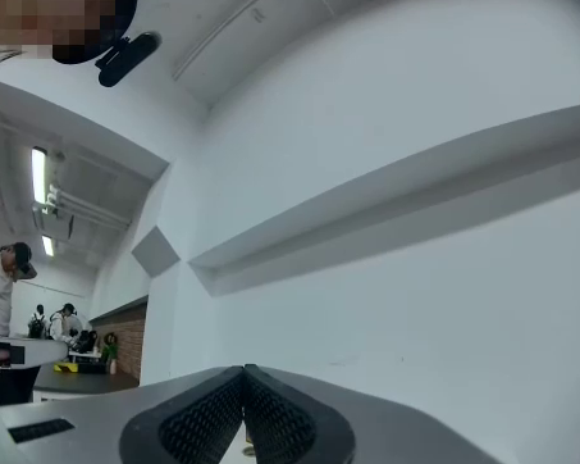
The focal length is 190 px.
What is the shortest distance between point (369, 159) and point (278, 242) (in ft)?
1.377

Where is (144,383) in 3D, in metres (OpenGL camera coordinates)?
(-0.693, -0.735, -0.589)

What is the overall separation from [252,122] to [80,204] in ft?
9.283

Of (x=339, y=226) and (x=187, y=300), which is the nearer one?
(x=339, y=226)

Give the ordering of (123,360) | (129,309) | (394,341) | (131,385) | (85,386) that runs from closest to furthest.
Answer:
1. (394,341)
2. (85,386)
3. (131,385)
4. (123,360)
5. (129,309)

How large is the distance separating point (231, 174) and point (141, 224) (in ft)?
2.051

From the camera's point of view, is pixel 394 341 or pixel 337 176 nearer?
pixel 394 341

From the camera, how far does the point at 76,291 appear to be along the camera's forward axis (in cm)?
306.2

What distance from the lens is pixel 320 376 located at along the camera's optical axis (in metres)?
0.467

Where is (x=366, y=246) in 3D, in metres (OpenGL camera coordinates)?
(0.229, -0.039, -0.582)

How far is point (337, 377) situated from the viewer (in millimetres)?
447

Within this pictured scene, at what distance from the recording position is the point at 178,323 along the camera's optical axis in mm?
643

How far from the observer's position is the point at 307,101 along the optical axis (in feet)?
2.589

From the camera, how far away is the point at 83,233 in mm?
2601

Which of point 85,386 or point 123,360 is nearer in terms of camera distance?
point 85,386

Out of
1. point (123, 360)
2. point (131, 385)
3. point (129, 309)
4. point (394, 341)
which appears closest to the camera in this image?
point (394, 341)

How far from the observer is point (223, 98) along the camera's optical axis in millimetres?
1615

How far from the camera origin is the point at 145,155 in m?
0.961

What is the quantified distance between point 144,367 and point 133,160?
122.8 cm

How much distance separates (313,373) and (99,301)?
413.2 cm

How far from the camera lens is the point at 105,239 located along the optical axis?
9.480ft

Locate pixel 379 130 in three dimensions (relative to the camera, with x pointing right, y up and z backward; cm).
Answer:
(25.7, 28.8, -53.2)

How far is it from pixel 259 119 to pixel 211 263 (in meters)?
0.769
